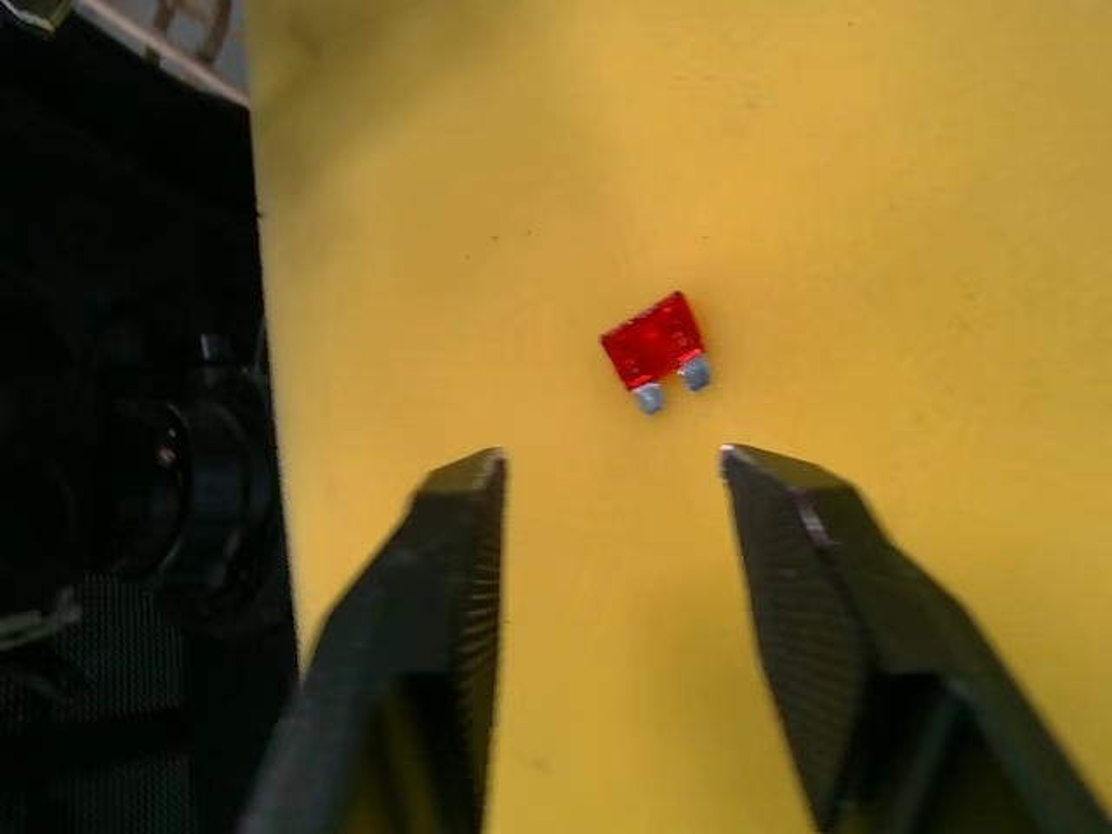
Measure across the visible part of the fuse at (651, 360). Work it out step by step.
True span ≈ 1.8 cm
Edges: (619, 377), (700, 334)
Apparent span = √((700 - 619)² + (377 - 334)²) = 92 px
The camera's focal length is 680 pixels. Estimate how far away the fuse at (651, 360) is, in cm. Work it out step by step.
Depth = focal length × true span / apparent span = 680 × 1.8 / 92 = 13.3 cm
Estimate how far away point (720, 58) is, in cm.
14.5
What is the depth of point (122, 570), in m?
0.259
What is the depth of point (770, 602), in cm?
8.3
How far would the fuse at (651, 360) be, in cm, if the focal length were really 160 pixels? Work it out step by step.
Depth = focal length × true span / apparent span = 160 × 1.8 / 92 = 3.1 cm
